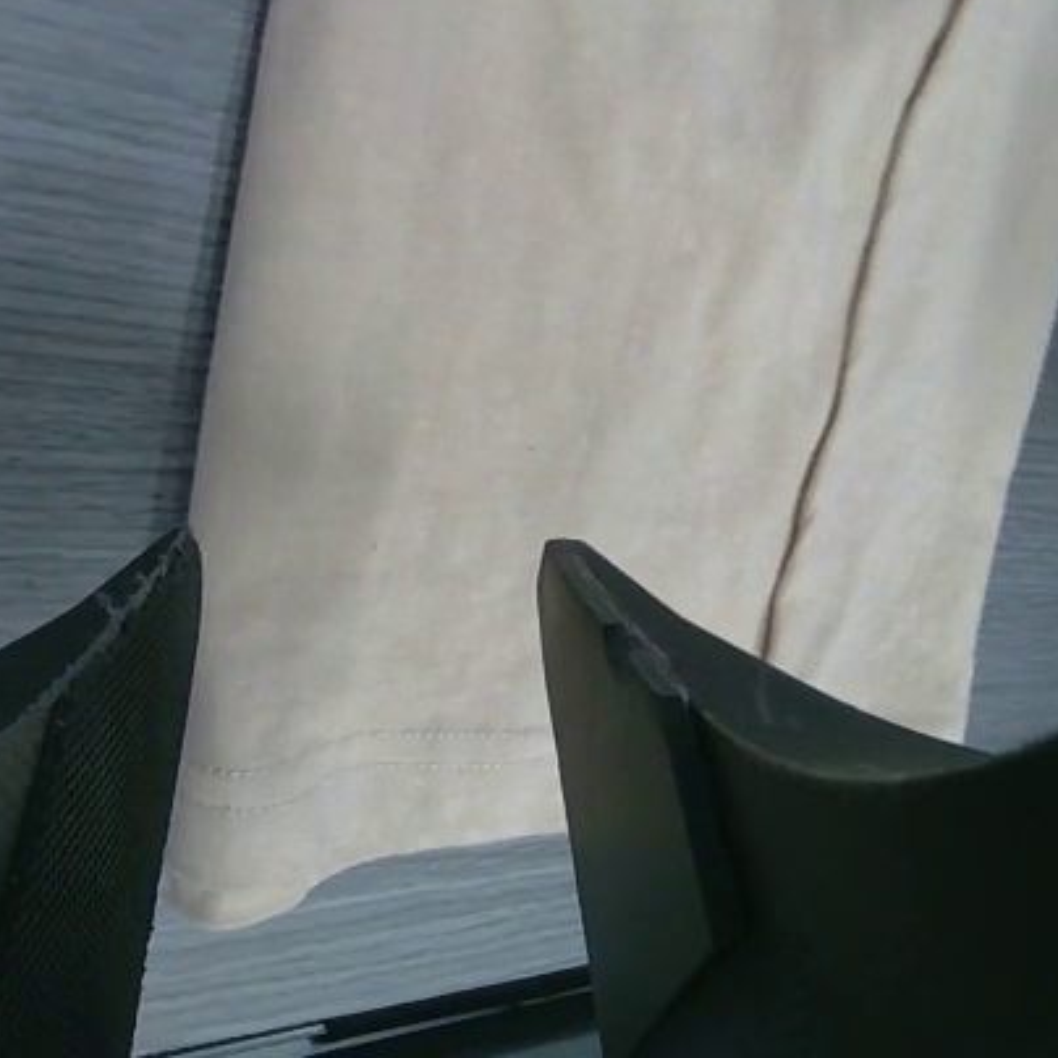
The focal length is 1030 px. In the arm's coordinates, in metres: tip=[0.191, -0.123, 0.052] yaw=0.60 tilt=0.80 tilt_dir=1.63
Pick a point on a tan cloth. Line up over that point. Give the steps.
Tan cloth: pixel (674, 153)
Going straight down, the gripper lands at: (274, 494)
Error right in the image ≈ 0.086 m
Error up in the image ≈ 0.061 m
Image right, in the arm's axes = (cos(yaw), sin(yaw)) = (cos(0.60), sin(0.60)) = (0.825, 0.565)
Image up, in the arm's axes = (-sin(yaw), cos(yaw)) = (-0.565, 0.825)
Move = error right × image right + error up × image up = 0.086 × (0.825, 0.565) + 0.061 × (-0.565, 0.825) = (0.036, 0.099) m
Target = tip + move = (0.191, -0.123) + (0.036, 0.099) = (0.227, -0.024) m
Length of the move = √(0.036² + 0.099²) = 0.105 m
Lined up to begin with (within 0.02 m)? 0.105 ≥ 0.02, so no
